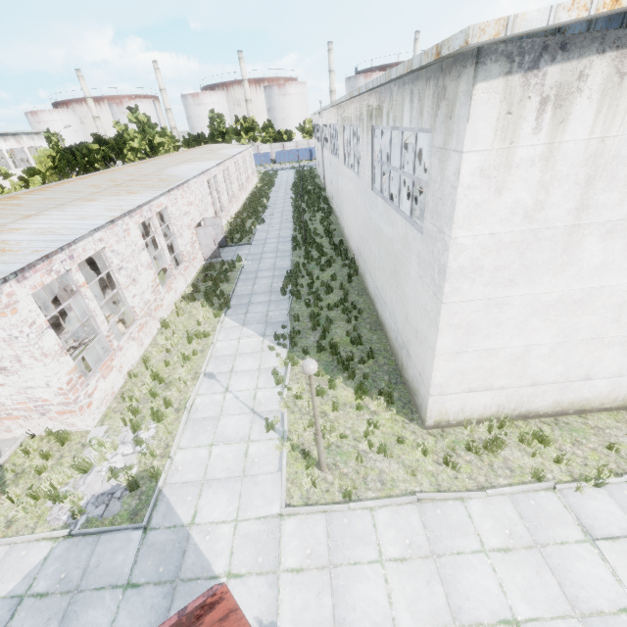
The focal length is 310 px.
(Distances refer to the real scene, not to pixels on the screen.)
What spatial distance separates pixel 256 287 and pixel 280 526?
12014mm

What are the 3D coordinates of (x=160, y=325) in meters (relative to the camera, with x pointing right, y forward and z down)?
(-7.00, 14.31, 0.56)

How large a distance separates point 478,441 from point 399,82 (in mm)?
9088

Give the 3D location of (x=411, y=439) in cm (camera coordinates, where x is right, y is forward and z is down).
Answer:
(259, 823, 331)

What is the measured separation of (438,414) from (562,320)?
3.54 meters

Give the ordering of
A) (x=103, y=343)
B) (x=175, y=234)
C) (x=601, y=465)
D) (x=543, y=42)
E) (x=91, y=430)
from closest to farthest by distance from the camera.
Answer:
(x=543, y=42) < (x=601, y=465) < (x=91, y=430) < (x=103, y=343) < (x=175, y=234)

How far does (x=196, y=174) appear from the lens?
813 inches

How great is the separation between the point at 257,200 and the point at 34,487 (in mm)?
32200

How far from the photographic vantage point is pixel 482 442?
26.2ft

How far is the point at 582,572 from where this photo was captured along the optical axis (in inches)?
222

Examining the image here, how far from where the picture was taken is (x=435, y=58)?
4.66 meters

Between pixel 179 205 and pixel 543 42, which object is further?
pixel 179 205

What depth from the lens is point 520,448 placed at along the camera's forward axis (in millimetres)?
7746

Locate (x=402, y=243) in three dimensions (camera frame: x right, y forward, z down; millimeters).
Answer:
(2455, 8680, -1939)

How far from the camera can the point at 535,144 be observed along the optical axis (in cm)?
493

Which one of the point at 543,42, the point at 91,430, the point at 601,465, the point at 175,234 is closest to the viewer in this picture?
the point at 543,42

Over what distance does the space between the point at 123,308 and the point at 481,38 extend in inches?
502

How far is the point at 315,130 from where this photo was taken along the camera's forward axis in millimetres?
42719

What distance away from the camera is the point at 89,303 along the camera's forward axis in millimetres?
10055

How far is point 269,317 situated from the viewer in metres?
14.1

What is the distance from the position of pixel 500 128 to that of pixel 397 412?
7081 millimetres

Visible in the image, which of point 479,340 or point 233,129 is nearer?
point 479,340
